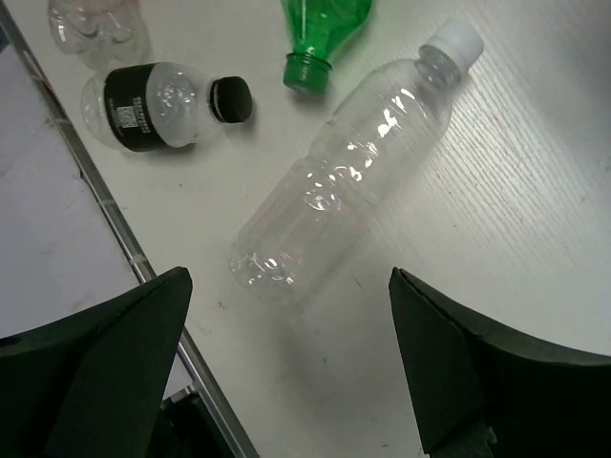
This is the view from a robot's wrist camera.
jaw tips to the black label at pixel column 128, row 114 forward along the gripper's pointing direction (centimeters): 15.5
TCP lateral offset to the black label at pixel column 128, row 114 (centimeters): left 12.3
